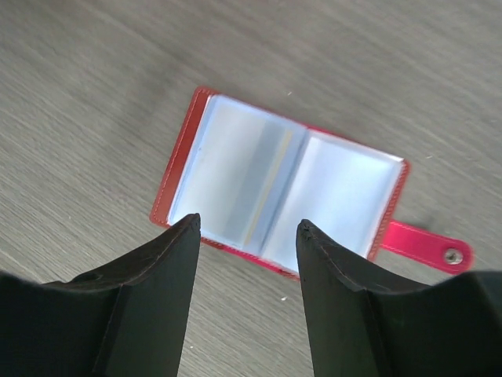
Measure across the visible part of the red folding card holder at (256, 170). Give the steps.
Actual span ~ 20.2 cm
Edge pixels: (172, 153), (470, 263)
Span in pixels = sqrt((470 - 172)**2 + (263 - 153)**2) = 318 px
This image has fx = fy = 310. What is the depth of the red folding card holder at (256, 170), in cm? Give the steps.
Depth = focal length * actual span / span in pixels = 310 * 20.2 / 318 = 19.7 cm
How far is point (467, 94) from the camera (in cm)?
20.7
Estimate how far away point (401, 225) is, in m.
0.21
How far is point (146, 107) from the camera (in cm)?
22.4
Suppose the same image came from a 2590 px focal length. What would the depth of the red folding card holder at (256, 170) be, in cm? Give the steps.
Depth = focal length * actual span / span in pixels = 2590 * 20.2 / 318 = 164.5 cm
